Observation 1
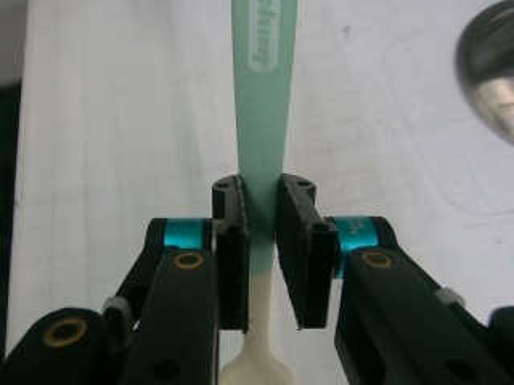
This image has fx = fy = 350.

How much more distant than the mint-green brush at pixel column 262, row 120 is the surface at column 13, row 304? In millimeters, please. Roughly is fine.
111 millimeters
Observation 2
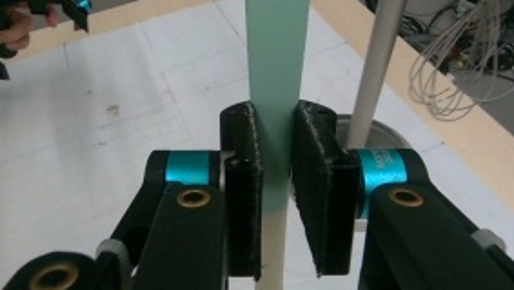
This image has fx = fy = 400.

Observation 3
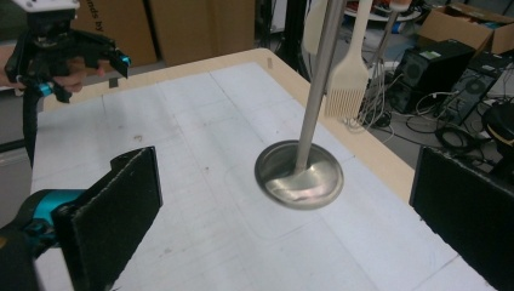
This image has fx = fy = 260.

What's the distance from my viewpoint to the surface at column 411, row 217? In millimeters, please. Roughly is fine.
384 millimeters
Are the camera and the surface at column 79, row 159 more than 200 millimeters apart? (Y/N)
Y
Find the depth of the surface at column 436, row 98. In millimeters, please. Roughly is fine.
1506 millimeters
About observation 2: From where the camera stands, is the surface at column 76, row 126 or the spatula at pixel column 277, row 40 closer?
The spatula at pixel column 277, row 40
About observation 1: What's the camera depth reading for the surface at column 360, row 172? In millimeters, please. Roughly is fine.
229 millimeters
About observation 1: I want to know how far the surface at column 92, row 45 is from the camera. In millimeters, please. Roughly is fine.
271 millimeters
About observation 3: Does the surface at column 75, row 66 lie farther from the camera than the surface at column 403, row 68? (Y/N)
N
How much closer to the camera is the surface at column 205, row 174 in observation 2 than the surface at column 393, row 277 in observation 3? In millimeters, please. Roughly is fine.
241 millimeters
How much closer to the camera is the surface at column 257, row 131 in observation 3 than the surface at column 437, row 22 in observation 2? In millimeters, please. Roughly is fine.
1098 millimeters
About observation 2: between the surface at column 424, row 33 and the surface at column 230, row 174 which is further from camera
The surface at column 424, row 33
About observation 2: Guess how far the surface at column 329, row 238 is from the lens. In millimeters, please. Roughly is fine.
81 millimeters
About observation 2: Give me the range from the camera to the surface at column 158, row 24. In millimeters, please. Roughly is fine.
609 millimeters
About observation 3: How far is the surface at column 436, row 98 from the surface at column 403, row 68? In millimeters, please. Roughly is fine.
254 millimeters
